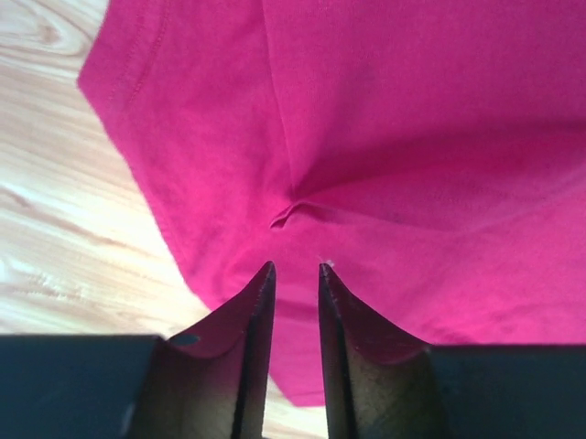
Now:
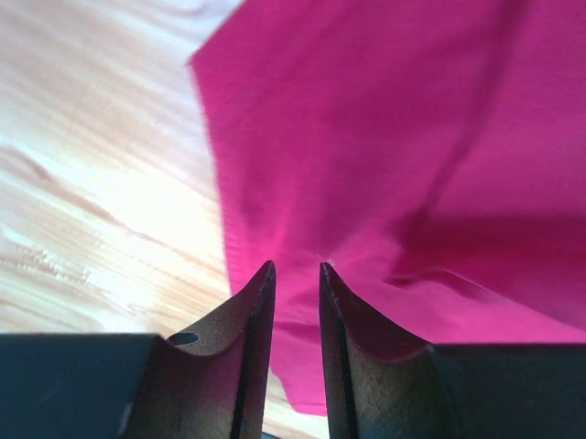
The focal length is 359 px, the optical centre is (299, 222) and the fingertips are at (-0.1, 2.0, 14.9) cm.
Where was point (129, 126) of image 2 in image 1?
[68, 148]
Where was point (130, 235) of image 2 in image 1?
[98, 243]
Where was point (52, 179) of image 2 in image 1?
[31, 205]
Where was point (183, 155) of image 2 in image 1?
[110, 162]
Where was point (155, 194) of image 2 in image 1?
[103, 200]
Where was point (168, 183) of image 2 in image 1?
[108, 188]
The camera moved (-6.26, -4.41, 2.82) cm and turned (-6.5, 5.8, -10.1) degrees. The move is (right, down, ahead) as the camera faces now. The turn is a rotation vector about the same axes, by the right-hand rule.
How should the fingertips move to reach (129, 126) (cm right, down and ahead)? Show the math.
In image 1: (68, 148)
Lens distortion: small
Without the rotation = (68, 148) rotated by (6.5, -5.8, 10.1) degrees = (25, 49)
Disparity in x = 25 - 129 = -104 px
Pixels from centre = 25 - 299 = -274 px
Depth = (focal length * move right - pixels from centre * move ahead) / disparity = (359 * (-6.26) - (-274) * 2.82) / (-104) = (-2247.34 - (-772.68)) / (-104) = -1474.66 / (-104) = 14.2 cm
Right of the camera = (x - centre x) * depth / focal length = (129 - 299) * 14.2 / 359 = -6.7 cm
Down from the camera = (y - centre y) * depth / focal length = (126 - 222) * 14.2 / 359 = -3.8 cm
From the fingertips = (right, down, depth) - fingertips = (-6.7, -3.8, 14.2) - (-0.1, 2.0, 14.9) = (-6.6, -5.8, -0.7) cm
If I closed now, would that point be between the fingertips? no
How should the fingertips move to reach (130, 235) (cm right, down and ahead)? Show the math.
In image 1: (98, 243)
Lens distortion: small
Without the rotation = (98, 243) rotated by (6.5, -5.8, 10.1) degrees = (49, 161)
Disparity in x = 49 - 130 = -81 px
Pixels from centre = 49 - 299 = -250 px
Depth = (focal length * move right - pixels from centre * move ahead) / disparity = (359 * (-6.26) - (-250) * 2.82) / (-81) = (-2247.34 - (-705)) / (-81) = -1542.34 / (-81) = 19.0 cm
Right of the camera = (x - centre x) * depth / focal length = (130 - 299) * 19.0 / 359 = -8.9 cm
Down from the camera = (y - centre y) * depth / focal length = (235 - 222) * 19.0 / 359 = 0.7 cm
From the fingertips = (right, down, depth) - fingertips = (-8.9, 0.7, 19.0) - (-0.1, 2.0, 14.9) = (-8.8, -1.3, 4.1) cm
If I closed now, would that point be between the fingertips? no
